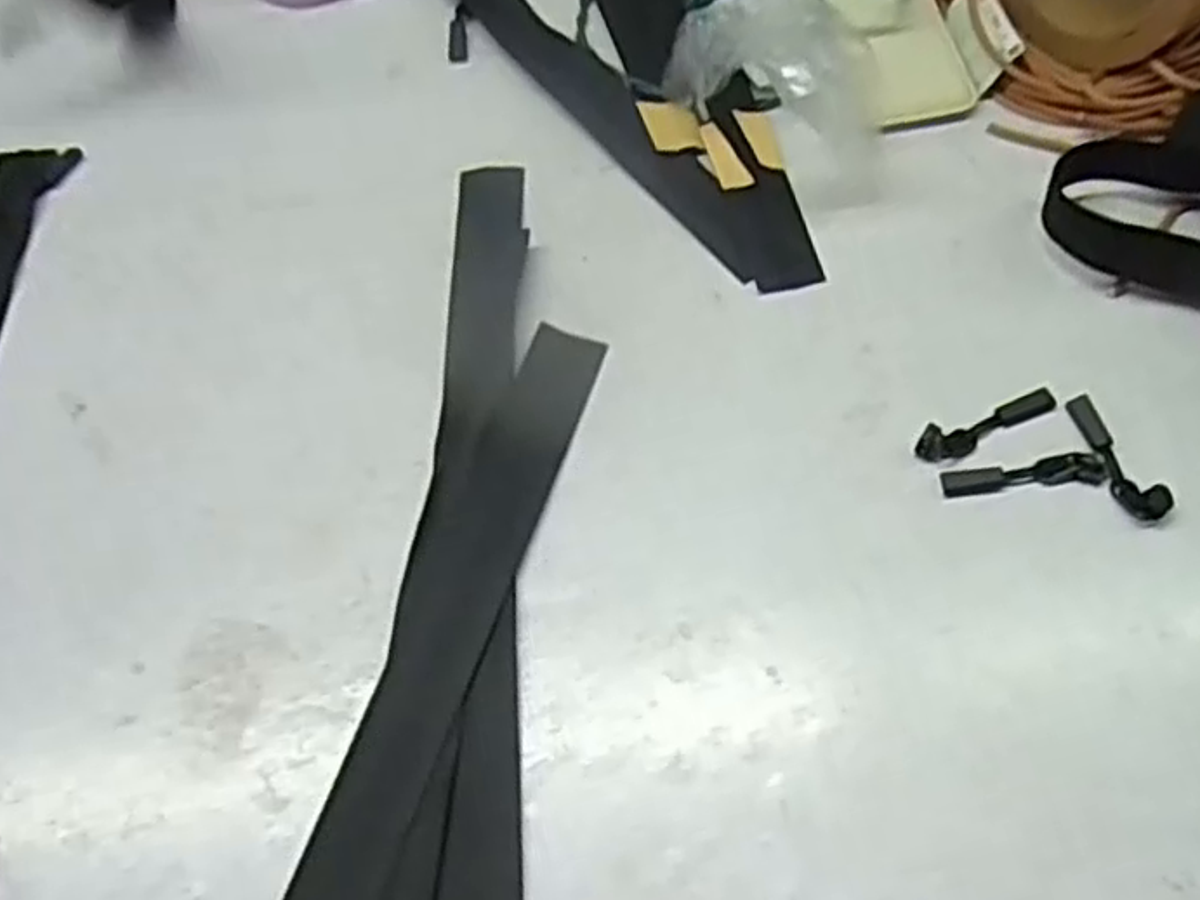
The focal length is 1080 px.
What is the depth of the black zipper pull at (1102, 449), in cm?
41.8
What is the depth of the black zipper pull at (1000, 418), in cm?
42.9
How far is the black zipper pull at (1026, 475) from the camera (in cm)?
41.9
